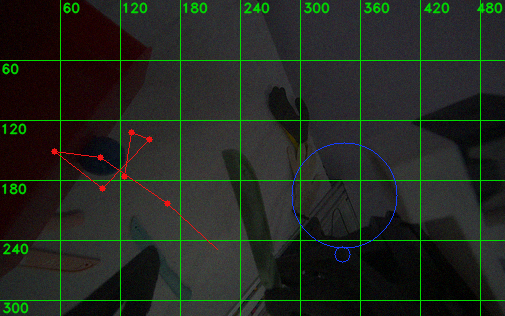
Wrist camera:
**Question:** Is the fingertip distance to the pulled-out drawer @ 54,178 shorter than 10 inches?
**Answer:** yes

